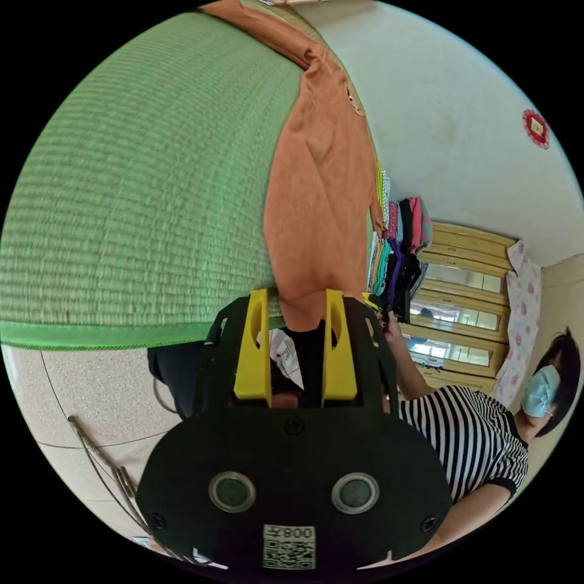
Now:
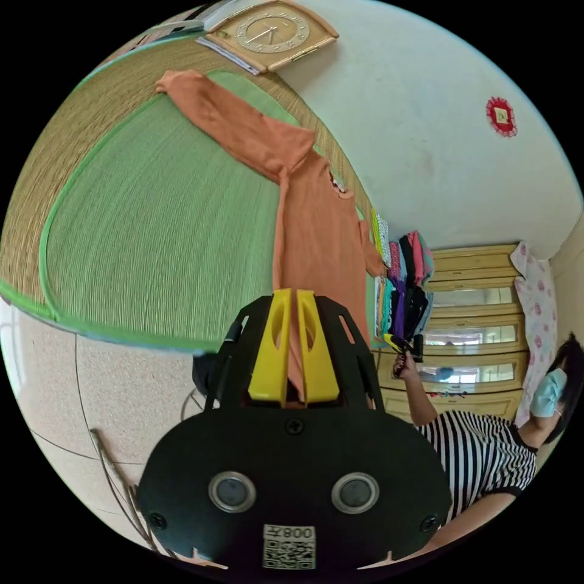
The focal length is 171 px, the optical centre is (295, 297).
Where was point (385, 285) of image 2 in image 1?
[384, 246]
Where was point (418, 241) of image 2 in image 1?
[419, 208]
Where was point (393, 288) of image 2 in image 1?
[391, 252]
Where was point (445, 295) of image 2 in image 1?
[432, 267]
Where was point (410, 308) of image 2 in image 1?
[402, 275]
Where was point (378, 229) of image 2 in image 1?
[381, 186]
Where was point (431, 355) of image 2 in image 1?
[413, 325]
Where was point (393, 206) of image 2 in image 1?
[401, 165]
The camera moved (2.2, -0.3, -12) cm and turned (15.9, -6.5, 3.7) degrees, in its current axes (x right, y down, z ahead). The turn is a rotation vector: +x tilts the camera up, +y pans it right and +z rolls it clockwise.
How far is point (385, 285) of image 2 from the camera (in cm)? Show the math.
Same point in image 1: (384, 246)
Lens distortion: too large to triangulate
Depth by eye ~ 97.0 cm
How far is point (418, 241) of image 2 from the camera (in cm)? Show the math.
Same point in image 1: (419, 208)
Lens distortion: too large to triangulate
Depth by eye ~ 123.4 cm
